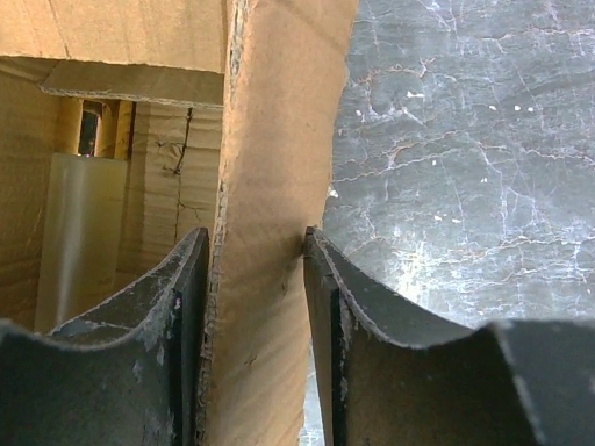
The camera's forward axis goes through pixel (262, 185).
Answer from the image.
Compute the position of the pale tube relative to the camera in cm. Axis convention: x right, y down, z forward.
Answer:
(-10.2, 0.0, 26.3)
